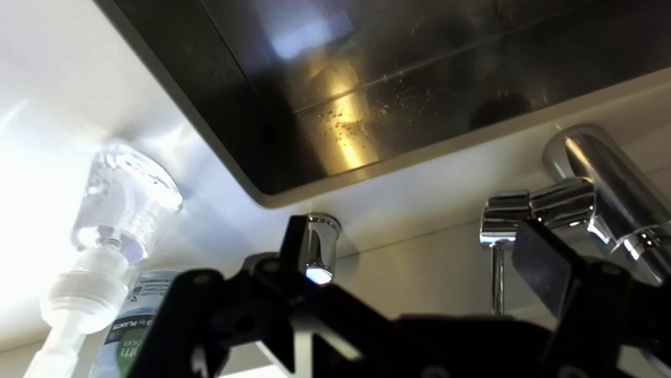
**Question:** Is the gap between the camera and pixel (64, 85) smaller than 54 cm?
[A] Yes
[B] No
**Answer:** [A] Yes

**Question:** Is the gap between the camera and pixel (307, 32) smaller than 30 cm?
[A] Yes
[B] No
**Answer:** [B] No

**Question:** Is the gap between the camera and pixel (79, 243) smaller than 10 cm?
[A] No
[B] Yes
**Answer:** [A] No

